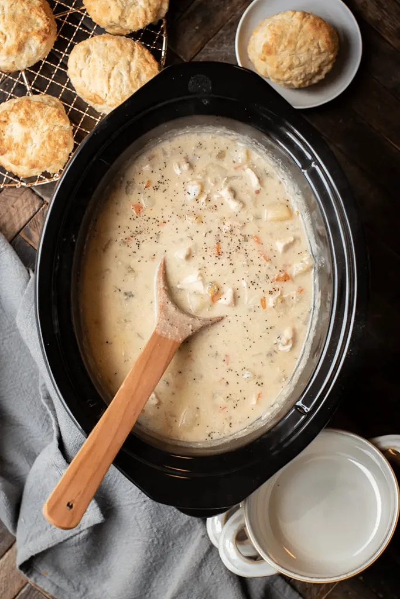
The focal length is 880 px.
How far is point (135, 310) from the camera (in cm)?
71.0
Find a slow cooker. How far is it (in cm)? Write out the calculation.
Position in the image: (334, 281)
Edges: (201, 62), (216, 512)
Size in pixels = √((216 - 201)² + (512 - 62)²) = 450 px
True size ≈ 34.7 cm
Distance from the camera = focal length × true size / size in pixels = 880 × 34.7 / 450 = 67.9 cm
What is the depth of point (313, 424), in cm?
68.1
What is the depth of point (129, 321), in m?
0.712
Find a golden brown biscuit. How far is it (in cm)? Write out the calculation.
Position in the image: (293, 48)
Edges: (248, 48), (338, 48)
Size in pixels = 338 - 248 = 90 px
True size ≈ 8.0 cm
Distance from the camera = focal length × true size / size in pixels = 880 × 8.0 / 90 = 78.2 cm
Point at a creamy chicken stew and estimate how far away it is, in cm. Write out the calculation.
Position in the image: (205, 276)
Edges: (195, 130), (205, 439)
Size in pixels = √((205 - 195)² + (439 - 130)²) = 309 px
True size ≈ 25.1 cm
Distance from the camera = focal length × true size / size in pixels = 880 × 25.1 / 309 = 71.5 cm
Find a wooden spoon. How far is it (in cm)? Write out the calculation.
Position in the image: (122, 412)
Edges: (55, 524), (177, 308)
Size in pixels = √((177 - 55)² + (524 - 308)²) = 248 px
True size ≈ 18.3 cm
Distance from the camera = focal length × true size / size in pixels = 880 × 18.3 / 248 = 64.9 cm
